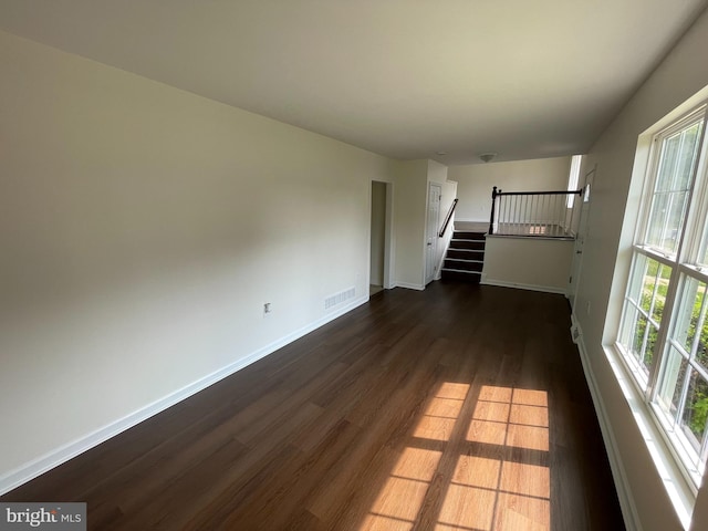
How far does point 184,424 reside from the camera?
7.45 feet

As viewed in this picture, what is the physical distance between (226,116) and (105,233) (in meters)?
1.31

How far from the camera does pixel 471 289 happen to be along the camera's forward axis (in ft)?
19.9

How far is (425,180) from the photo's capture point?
5414 millimetres

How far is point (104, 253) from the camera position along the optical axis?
1987mm

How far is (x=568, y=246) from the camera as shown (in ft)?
18.4

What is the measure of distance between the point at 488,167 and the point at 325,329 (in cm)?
793

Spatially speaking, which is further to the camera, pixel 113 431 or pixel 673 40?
pixel 113 431

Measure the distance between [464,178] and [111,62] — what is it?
31.4 ft

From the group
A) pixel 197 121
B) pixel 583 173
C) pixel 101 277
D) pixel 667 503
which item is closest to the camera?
pixel 667 503

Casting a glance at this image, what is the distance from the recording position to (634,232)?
2.22 m

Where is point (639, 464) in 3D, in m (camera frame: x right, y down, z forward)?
(1.36, 0.95, 1.51)

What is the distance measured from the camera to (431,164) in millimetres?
5496

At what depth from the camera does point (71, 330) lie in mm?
1890

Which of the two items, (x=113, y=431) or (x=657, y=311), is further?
(x=113, y=431)

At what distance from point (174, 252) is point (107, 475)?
1.41 m

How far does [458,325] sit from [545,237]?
296 cm

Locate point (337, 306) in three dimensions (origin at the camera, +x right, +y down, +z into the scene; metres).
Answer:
(-0.23, 0.58, 4.46)

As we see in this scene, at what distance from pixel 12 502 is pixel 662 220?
3.97 m

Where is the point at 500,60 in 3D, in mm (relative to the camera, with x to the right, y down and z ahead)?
(821, -1149, 1773)

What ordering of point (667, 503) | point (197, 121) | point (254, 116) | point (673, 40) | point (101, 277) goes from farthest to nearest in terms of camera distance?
point (254, 116), point (197, 121), point (101, 277), point (673, 40), point (667, 503)

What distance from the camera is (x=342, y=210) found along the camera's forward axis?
425 cm

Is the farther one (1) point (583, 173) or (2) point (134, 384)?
(1) point (583, 173)
